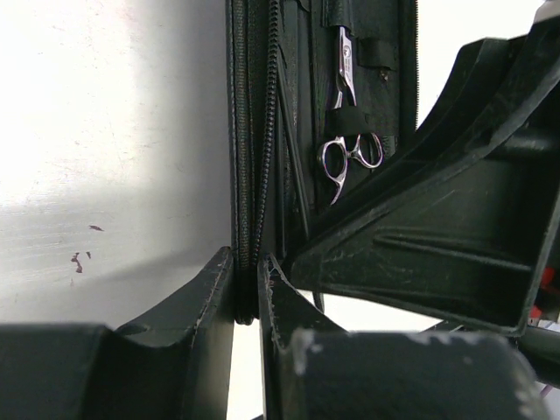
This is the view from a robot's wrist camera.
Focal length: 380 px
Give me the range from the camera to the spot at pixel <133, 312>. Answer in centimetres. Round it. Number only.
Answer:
17
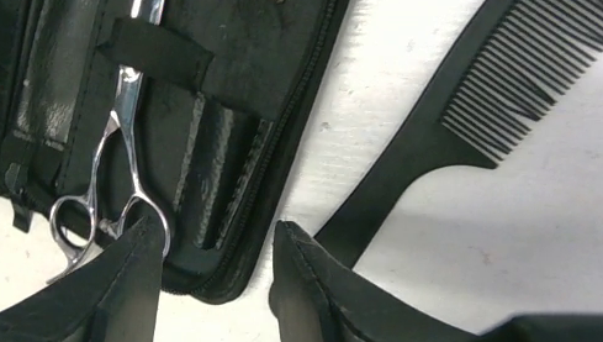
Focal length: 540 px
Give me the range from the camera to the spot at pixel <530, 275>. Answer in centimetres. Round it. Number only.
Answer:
19
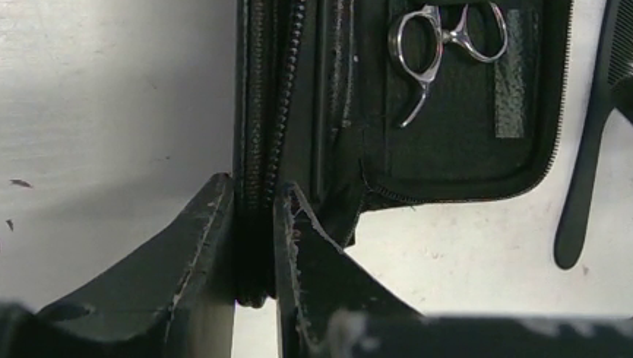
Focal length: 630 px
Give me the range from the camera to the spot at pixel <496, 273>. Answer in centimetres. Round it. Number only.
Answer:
30
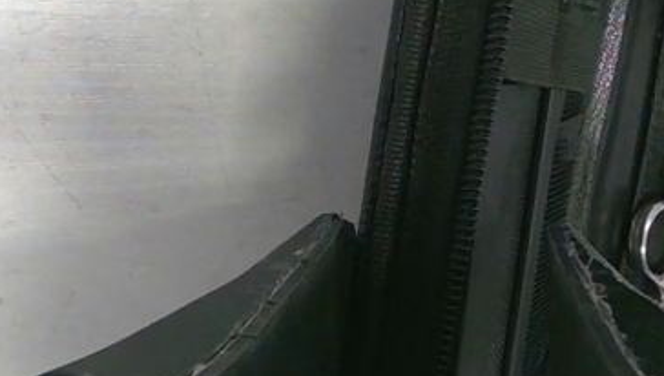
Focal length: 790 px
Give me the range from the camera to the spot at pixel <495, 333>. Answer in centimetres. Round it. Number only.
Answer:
16
